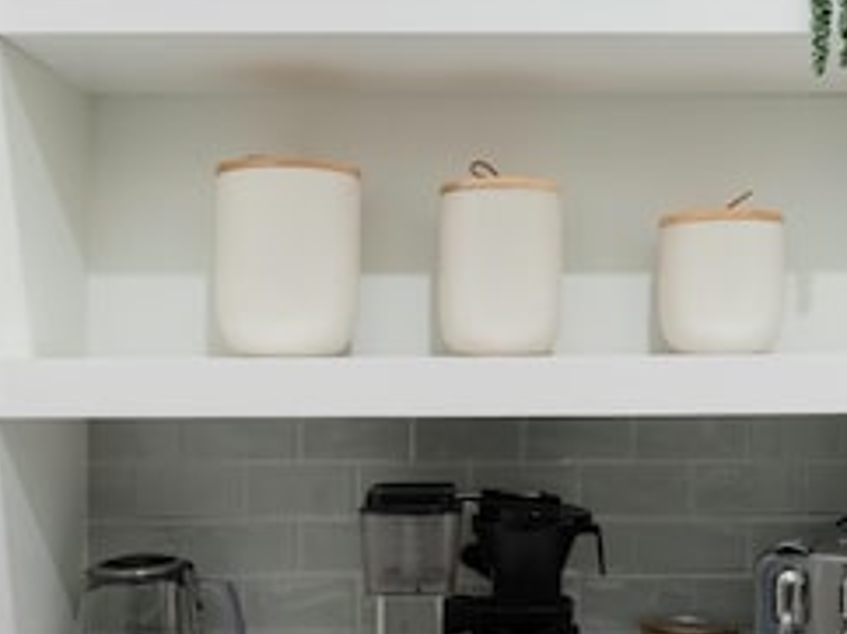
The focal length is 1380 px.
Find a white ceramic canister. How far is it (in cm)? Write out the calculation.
Position in the image: (285, 253)
Endpoints: (281, 155), (285, 355)
Span in pixels = sqrt((285 - 281)**2 + (355 - 155)**2) = 200 px
Actual span ~ 21.3 cm
Depth = focal length * actual span / span in pixels = 1380 * 21.3 / 200 = 147.0 cm
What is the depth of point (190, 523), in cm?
168.7
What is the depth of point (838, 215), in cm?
167.1
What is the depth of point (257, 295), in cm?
146.6
